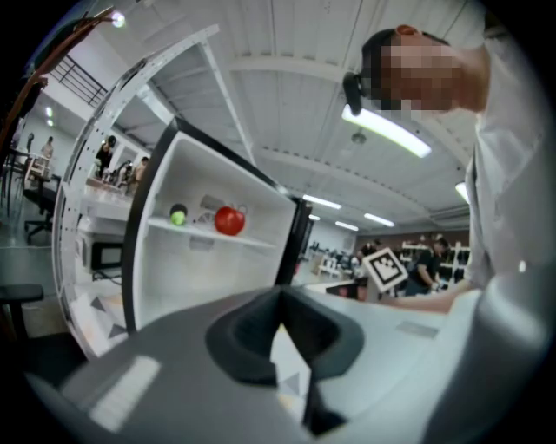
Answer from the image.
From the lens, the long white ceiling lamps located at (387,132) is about 1.1 m away.
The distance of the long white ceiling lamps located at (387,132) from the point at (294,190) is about 3.5 m.
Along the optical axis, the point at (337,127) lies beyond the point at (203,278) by 1.2 m.
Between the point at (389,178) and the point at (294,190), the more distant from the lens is the point at (294,190).
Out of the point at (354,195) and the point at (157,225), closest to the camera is the point at (157,225).
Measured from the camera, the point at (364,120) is 1.1 m away.
